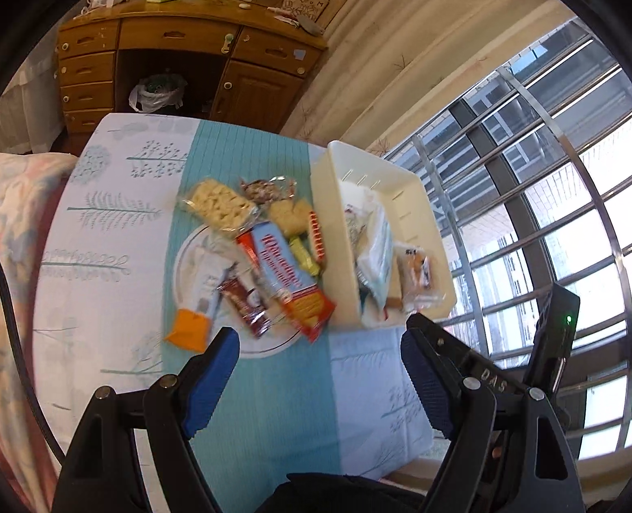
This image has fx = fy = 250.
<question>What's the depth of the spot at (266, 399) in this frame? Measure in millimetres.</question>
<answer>277 mm</answer>
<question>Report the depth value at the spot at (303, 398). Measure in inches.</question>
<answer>11.8 in</answer>
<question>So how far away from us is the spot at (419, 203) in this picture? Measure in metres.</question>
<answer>0.504 m</answer>
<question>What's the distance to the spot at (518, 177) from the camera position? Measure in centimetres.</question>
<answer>42.7 cm</answer>
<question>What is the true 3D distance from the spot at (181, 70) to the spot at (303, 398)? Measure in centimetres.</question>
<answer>150.2 cm</answer>
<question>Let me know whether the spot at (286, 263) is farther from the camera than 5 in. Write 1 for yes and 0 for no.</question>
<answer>1</answer>
